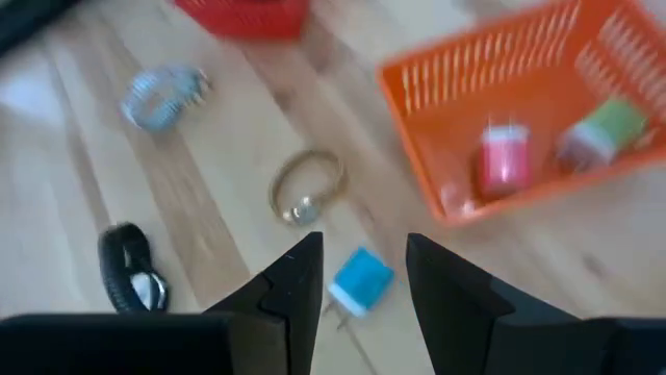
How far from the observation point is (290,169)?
0.27 m

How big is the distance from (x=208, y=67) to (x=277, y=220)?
0.582 feet

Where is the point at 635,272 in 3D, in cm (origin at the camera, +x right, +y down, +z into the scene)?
(17.6, 4.8, 19.5)

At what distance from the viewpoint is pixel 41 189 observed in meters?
0.33

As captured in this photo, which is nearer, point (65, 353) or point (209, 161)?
point (65, 353)

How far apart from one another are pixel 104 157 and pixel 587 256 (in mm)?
398

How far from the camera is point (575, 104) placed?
232 millimetres

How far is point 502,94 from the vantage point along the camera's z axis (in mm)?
247

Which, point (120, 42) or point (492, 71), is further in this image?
point (120, 42)

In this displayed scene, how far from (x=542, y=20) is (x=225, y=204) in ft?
0.84

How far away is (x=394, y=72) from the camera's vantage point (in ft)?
0.71

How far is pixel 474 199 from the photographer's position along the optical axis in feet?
0.75

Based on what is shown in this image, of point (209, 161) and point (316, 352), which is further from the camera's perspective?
point (209, 161)

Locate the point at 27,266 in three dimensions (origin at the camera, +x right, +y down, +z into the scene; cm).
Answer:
(-27.4, 6.8, 29.9)

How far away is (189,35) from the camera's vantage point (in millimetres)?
349

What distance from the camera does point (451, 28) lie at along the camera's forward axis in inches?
10.96

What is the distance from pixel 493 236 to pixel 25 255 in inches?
15.54

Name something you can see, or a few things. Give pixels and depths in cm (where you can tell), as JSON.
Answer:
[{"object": "gold bracelet", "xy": [305, 186]}, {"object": "black watch", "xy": [131, 268], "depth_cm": 25.2}, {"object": "blue charger", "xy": [358, 281], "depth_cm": 20.2}, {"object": "silvery bracelet", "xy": [161, 96]}]
